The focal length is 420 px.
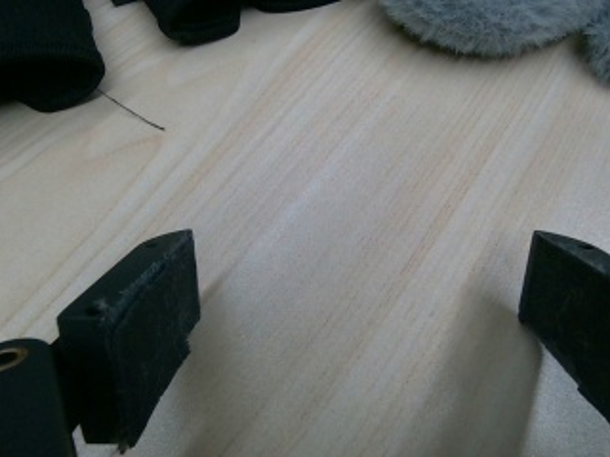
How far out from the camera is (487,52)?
14.1 cm

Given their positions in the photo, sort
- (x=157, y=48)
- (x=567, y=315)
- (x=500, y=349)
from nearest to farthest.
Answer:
(x=567, y=315)
(x=500, y=349)
(x=157, y=48)

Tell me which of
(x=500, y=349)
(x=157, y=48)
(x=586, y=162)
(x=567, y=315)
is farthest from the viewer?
(x=157, y=48)

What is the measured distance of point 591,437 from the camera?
8.9 centimetres

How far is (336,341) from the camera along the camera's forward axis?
0.334ft

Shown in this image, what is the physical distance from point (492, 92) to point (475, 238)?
5.8cm

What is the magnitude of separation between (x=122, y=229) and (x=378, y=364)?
0.079 meters

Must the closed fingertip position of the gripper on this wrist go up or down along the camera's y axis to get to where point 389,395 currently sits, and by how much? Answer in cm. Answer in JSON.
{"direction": "down", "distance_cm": 3.1}

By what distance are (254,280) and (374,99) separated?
7.3 centimetres

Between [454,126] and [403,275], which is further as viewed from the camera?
[454,126]

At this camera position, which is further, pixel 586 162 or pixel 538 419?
pixel 586 162

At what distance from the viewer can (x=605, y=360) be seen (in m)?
0.067

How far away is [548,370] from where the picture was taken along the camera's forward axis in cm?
9.6

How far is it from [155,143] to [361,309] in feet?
0.269

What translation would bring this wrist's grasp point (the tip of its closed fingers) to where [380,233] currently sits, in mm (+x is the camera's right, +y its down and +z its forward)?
(6, -6, 2)

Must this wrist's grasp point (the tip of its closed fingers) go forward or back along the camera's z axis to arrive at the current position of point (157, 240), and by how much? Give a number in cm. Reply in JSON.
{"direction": "back", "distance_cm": 2.9}

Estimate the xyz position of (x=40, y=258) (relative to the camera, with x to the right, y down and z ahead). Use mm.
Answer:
(-72, 8, 115)

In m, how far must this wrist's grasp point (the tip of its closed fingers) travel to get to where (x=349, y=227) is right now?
0.009

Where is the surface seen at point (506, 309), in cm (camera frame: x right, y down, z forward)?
(5.2, 2.1, 10.4)

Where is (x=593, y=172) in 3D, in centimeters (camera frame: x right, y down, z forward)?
(8.8, -1.7, 12.1)

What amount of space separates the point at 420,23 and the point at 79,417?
0.147m

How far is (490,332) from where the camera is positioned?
0.101 meters

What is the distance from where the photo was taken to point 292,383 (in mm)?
98

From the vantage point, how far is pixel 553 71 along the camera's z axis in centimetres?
14.1

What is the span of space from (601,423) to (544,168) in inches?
2.79

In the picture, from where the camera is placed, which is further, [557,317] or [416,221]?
[416,221]

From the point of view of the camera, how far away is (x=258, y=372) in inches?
3.90
